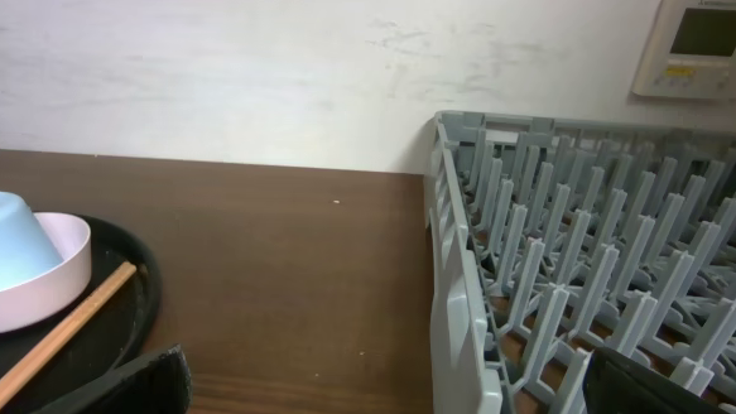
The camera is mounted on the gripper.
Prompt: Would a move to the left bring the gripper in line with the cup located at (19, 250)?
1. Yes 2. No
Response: 1

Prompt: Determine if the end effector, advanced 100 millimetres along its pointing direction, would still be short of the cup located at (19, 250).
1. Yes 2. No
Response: 1

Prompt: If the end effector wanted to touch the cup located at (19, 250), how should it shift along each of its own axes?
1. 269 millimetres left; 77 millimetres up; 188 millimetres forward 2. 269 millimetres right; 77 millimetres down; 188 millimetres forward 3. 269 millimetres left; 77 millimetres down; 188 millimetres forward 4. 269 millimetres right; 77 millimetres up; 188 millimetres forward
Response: 3

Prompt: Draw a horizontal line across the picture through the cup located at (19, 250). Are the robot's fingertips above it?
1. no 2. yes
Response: 1

